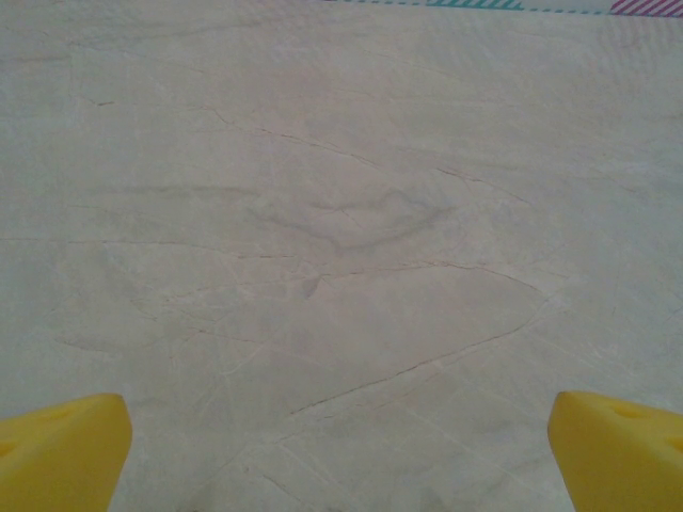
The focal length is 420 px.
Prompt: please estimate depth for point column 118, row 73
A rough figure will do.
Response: 0.27 meters

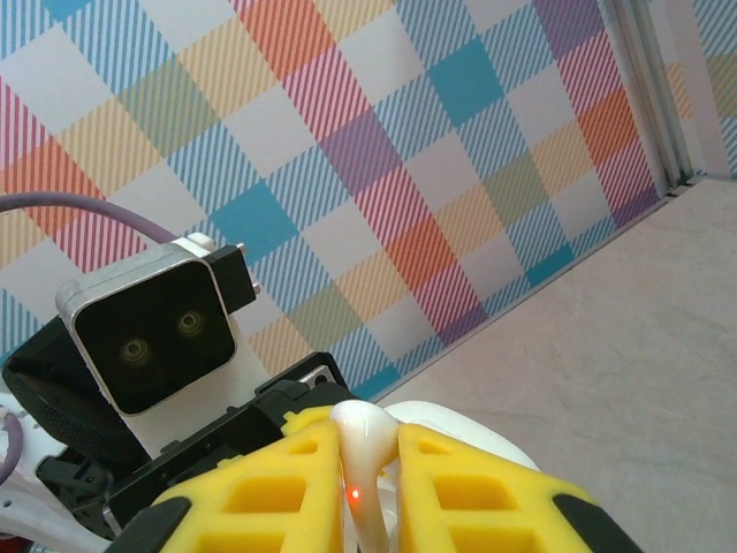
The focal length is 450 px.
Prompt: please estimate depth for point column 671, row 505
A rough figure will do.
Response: 0.35 meters

